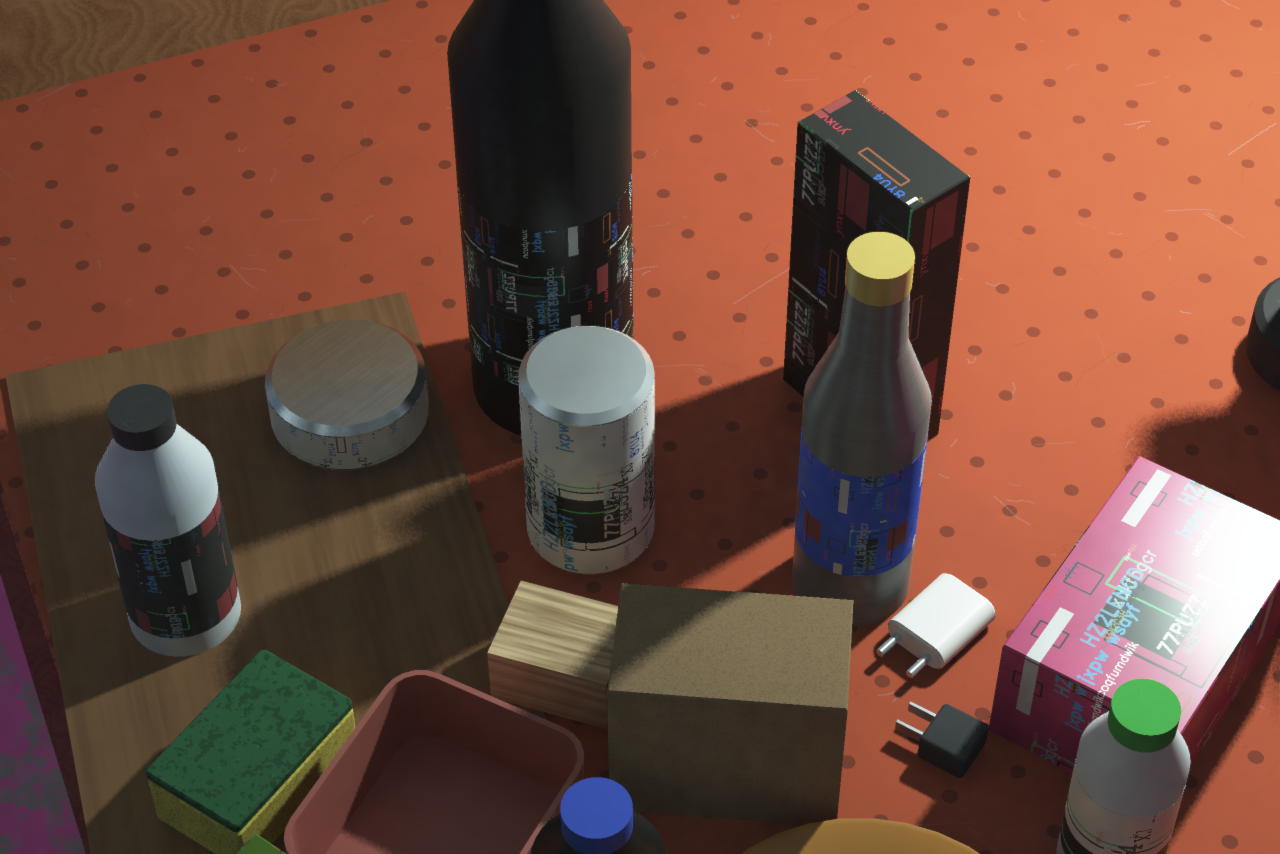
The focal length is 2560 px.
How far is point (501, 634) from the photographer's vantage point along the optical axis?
123.5cm

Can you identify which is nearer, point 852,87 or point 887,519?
point 887,519

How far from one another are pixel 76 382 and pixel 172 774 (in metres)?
0.300

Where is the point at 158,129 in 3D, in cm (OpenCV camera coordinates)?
(-28.9, -17.9, 153.7)

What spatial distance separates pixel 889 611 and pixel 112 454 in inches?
15.41

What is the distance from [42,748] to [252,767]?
111.4 centimetres

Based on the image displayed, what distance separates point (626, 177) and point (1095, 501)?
30.3cm

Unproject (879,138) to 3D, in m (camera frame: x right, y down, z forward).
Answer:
(0.117, -0.141, 1.249)

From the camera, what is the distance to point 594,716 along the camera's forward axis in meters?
1.237

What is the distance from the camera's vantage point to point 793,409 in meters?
1.384

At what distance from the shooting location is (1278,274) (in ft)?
4.762

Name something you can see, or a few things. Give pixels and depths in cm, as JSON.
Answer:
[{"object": "can", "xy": [347, 394], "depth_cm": 134.2}]

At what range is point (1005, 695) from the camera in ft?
3.990

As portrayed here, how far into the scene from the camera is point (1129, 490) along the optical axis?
125.4 centimetres

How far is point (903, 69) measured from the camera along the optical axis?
5.154ft

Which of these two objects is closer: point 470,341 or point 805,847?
point 805,847

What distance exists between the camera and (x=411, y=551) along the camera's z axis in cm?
131.6
